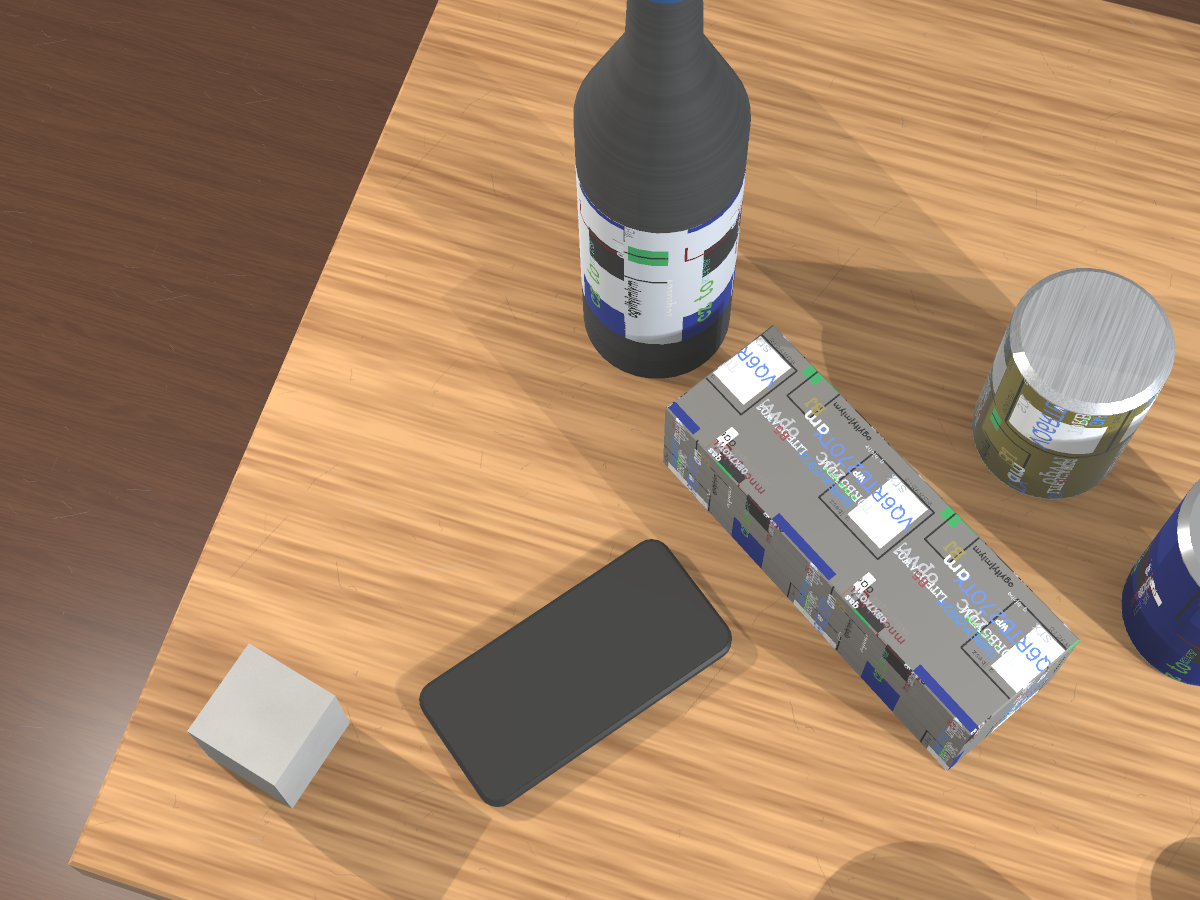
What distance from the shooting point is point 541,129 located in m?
1.023

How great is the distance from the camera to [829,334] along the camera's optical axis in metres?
0.972

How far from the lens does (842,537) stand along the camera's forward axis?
2.812 feet

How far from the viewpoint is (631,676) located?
89.5 cm

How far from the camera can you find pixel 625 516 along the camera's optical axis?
93.5 cm

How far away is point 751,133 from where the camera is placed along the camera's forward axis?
40.16 inches

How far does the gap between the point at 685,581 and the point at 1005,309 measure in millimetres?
226

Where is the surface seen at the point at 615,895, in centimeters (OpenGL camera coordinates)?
(0.7, -20.3, -86.3)

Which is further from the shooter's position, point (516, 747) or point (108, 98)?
point (108, 98)

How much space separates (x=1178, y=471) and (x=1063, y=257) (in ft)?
0.425

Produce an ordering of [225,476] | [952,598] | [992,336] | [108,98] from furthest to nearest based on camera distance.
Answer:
[108,98] → [225,476] → [992,336] → [952,598]

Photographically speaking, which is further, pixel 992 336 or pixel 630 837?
pixel 992 336

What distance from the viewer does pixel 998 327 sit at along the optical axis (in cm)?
97.2

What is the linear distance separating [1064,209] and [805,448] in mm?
233

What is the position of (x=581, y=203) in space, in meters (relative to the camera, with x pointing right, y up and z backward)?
(-0.008, 0.111, -0.851)

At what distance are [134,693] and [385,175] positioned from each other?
68.6cm

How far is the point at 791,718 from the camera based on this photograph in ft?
2.933

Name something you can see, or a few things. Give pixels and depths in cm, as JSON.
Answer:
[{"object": "phone", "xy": [574, 672], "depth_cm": 89.6}, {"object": "box", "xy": [863, 546], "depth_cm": 85.5}]
